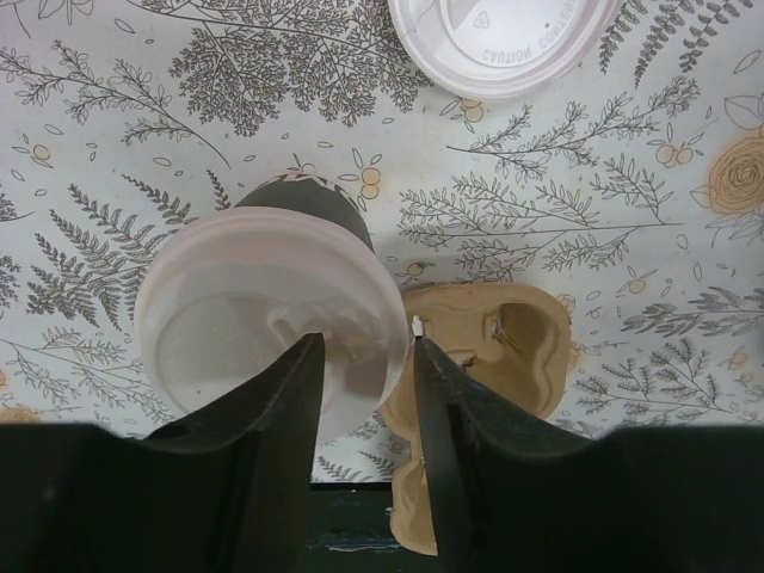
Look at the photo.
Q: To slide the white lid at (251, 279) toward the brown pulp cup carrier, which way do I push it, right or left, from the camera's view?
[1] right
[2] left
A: [1] right
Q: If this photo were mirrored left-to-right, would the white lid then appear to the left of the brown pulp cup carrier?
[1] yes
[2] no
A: [2] no
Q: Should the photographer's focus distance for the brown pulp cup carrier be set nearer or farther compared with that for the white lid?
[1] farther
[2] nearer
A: [1] farther
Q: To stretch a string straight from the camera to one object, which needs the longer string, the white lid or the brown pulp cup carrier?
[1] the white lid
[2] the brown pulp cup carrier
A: [2] the brown pulp cup carrier
